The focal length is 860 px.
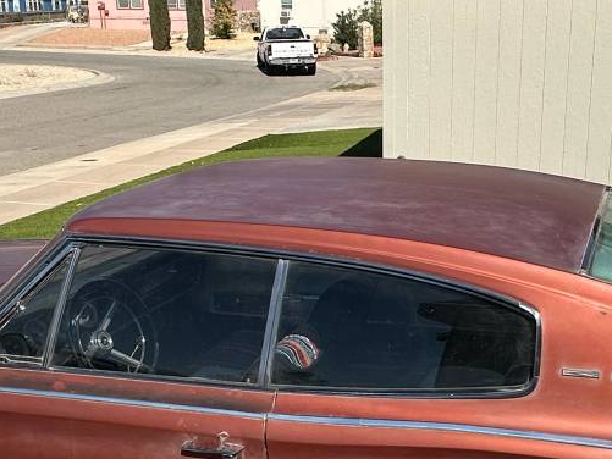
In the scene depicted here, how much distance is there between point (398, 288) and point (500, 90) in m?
6.49

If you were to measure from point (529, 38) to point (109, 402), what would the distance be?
6700 mm

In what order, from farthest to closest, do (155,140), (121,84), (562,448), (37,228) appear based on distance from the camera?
(121,84) → (155,140) → (37,228) → (562,448)

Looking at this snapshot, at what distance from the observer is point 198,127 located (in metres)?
18.2

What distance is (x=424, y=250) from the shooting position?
8.28 feet

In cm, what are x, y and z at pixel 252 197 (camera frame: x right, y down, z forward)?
(-18, -11, 310)

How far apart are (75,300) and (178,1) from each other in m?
57.3

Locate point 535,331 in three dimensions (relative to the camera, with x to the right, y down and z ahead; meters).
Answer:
(0.64, 0.28, 2.33)

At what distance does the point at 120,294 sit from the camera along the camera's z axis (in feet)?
10.1

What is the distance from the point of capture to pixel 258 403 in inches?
104

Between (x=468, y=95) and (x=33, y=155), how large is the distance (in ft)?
28.3

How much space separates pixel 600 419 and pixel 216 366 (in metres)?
1.21

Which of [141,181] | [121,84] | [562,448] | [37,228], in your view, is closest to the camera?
[562,448]

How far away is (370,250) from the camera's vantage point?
2581mm

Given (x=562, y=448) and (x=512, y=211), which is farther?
(x=512, y=211)

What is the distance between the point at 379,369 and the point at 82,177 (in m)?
10.5

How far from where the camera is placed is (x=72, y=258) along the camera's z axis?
2.96 metres

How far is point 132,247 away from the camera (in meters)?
2.93

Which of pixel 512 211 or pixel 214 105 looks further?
pixel 214 105

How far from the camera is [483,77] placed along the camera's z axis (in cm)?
864

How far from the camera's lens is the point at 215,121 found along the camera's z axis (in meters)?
19.4

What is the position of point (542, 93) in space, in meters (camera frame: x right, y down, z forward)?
(2.37, -1.37, 8.45)

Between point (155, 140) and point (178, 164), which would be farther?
point (155, 140)
